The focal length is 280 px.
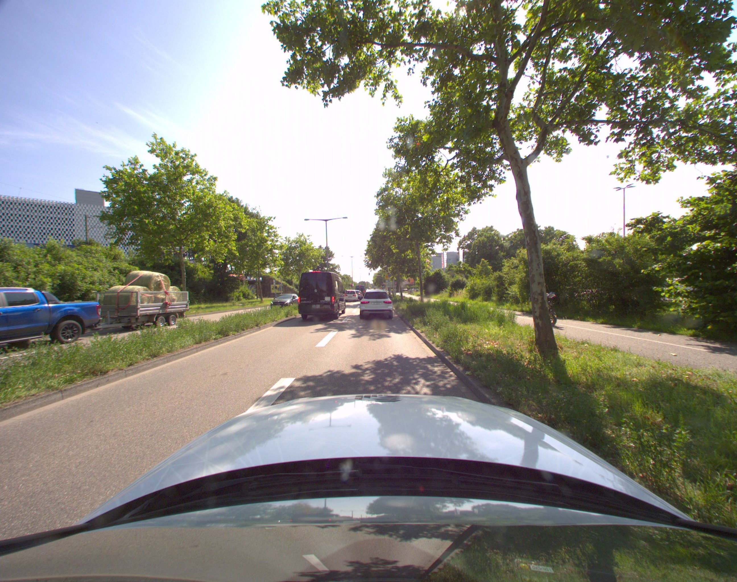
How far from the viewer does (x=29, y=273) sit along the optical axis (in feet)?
71.3

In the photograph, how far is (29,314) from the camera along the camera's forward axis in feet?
26.5

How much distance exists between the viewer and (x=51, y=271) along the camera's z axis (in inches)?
906

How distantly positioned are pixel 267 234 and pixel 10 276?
19.9 m

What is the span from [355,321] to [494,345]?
834cm

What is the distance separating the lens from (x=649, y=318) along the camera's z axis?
10167 millimetres

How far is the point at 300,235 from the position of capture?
53.3 metres

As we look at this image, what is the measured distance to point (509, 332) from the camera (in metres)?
8.24

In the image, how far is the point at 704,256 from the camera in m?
7.75

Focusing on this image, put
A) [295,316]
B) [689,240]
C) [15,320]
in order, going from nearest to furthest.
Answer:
1. [15,320]
2. [689,240]
3. [295,316]

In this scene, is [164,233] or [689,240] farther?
[164,233]

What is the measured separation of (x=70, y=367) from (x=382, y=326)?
357 inches

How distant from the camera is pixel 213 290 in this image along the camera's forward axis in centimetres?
4449

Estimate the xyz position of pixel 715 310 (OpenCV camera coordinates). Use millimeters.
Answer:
(9484, 580, 7657)

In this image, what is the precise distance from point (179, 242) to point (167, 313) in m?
8.93

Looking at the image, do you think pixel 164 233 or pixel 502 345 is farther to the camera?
pixel 164 233

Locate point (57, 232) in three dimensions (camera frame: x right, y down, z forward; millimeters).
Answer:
(-90270, -16174, 78706)

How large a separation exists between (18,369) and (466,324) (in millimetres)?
10524

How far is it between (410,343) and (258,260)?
2850 cm

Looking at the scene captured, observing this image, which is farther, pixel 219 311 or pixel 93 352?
pixel 219 311

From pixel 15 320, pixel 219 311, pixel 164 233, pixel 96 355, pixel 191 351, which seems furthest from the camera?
pixel 219 311

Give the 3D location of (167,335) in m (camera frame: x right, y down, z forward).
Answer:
(-5.37, 1.18, 7.16)

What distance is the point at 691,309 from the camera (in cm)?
843
